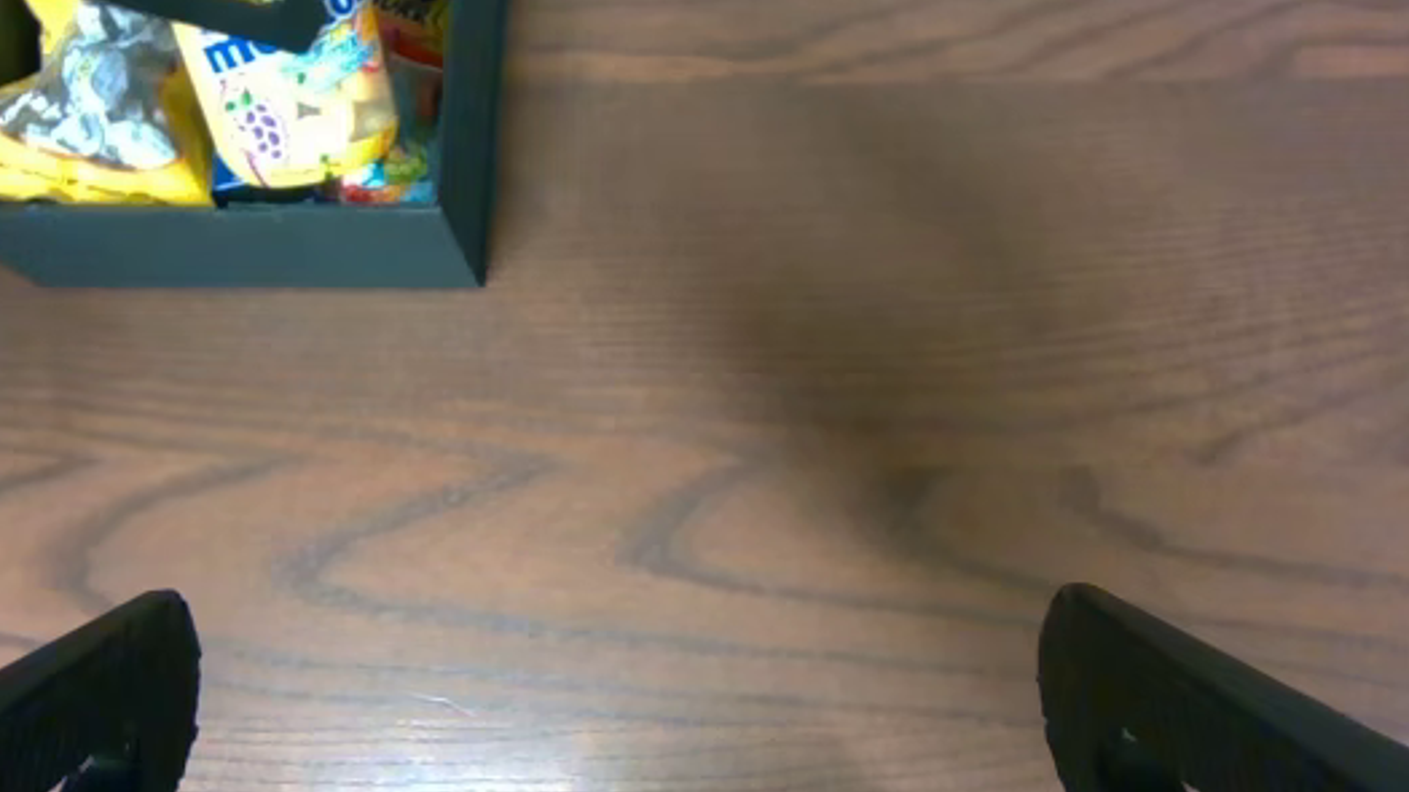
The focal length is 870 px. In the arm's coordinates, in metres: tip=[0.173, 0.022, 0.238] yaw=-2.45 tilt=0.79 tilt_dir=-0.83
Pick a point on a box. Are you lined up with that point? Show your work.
Box: pixel (312, 245)
Where the gripper would land if lowered vertically: (646, 662)
Offset right in the image ≈ -0.127 m
Offset up in the image ≈ 0.152 m
Image right, in the arm's axes = (cos(yaw), sin(yaw)) = (cos(-2.45), sin(-2.45)) = (-0.770, -0.638)
Image up, in the arm's axes = (-sin(yaw), cos(yaw)) = (0.638, -0.770)
Move = offset right × image right + offset up × image up = -0.127 × (-0.770, -0.638) + 0.152 × (0.638, -0.770) = (0.195, -0.036) m
New position = tip + move = (0.173, 0.022) + (0.195, -0.036) = (0.368, -0.014) m
Length of the move = √(0.195² + (-0.036)²) = 0.198 m
Lined up (within 0.02 m)? 0.198 ≥ 0.02, so no
